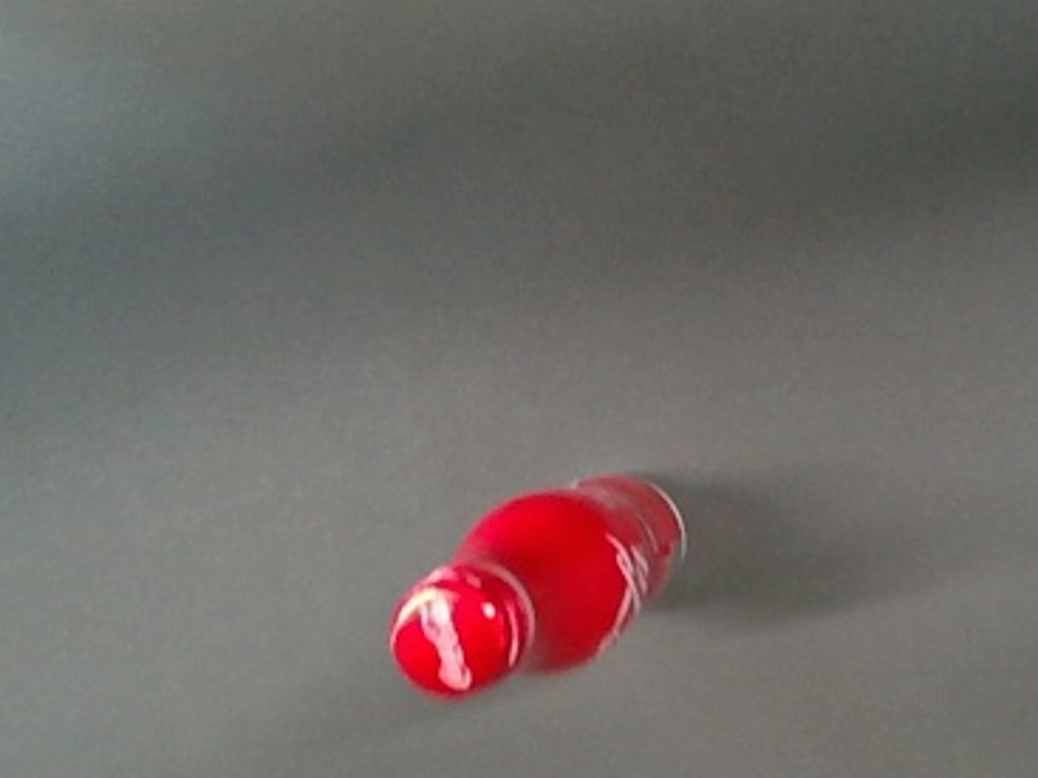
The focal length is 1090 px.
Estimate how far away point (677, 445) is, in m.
0.409
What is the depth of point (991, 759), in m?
0.397
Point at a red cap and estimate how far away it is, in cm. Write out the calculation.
Pixel: (465, 620)
Opposite edges: (391, 632), (527, 632)
Span in the image = 527 - 391 = 136 px
Physical span ~ 3.0 cm
Distance from the camera = focal length * physical span / span in the image = 1090 * 3.0 / 136 = 24.0 cm
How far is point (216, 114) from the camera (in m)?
0.429
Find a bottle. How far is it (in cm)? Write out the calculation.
Pixel: (558, 570)
Opposite edges: (475, 525), (601, 651)
Span in the image = sqrt((601 - 475)**2 + (651 - 525)**2) = 178 px
Physical span ~ 4.8 cm
Distance from the camera = focal length * physical span / span in the image = 1090 * 4.8 / 178 = 29.4 cm
